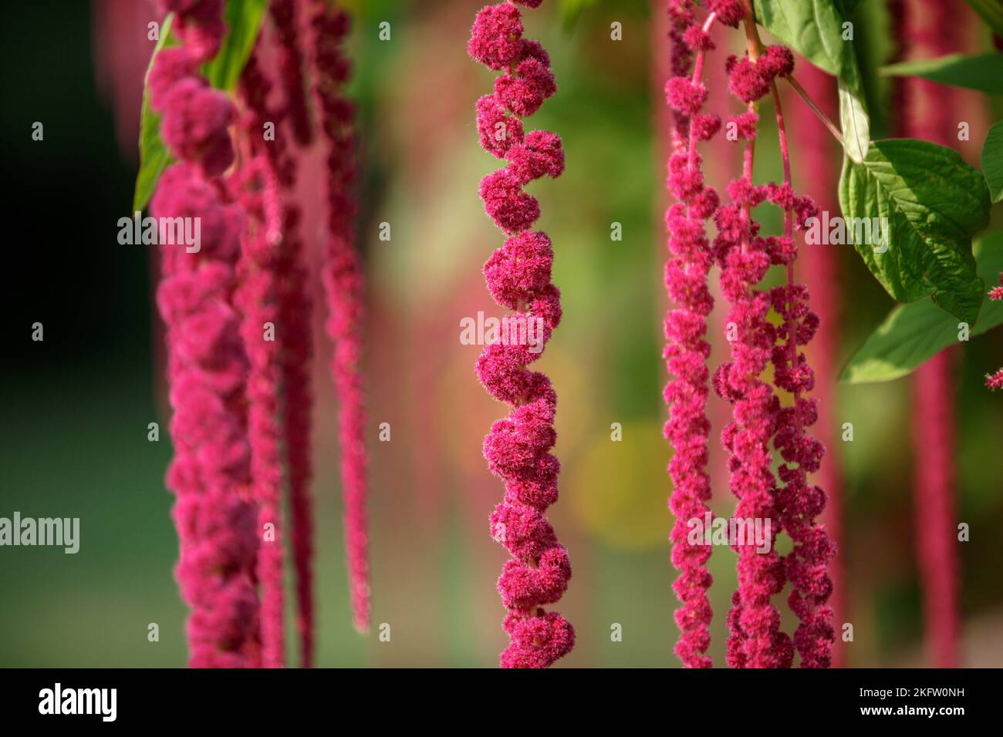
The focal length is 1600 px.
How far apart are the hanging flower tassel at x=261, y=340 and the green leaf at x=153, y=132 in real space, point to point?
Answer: 68 mm
